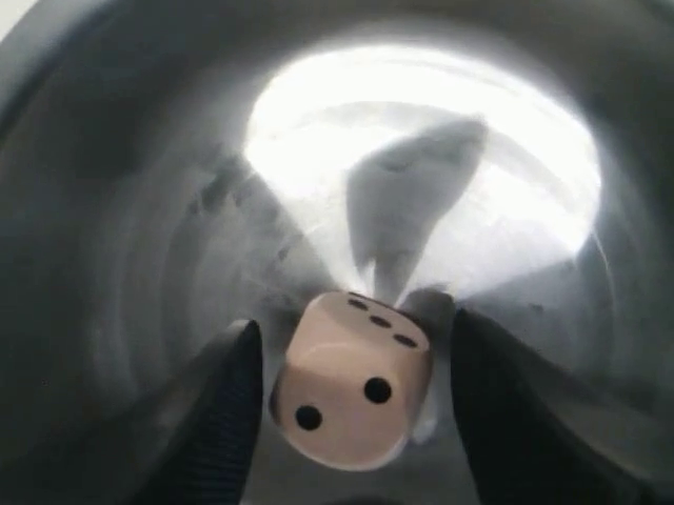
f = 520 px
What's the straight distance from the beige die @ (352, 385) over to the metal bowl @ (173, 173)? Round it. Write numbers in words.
seven centimetres
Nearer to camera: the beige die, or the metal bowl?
the beige die
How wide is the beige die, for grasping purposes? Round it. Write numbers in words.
three centimetres
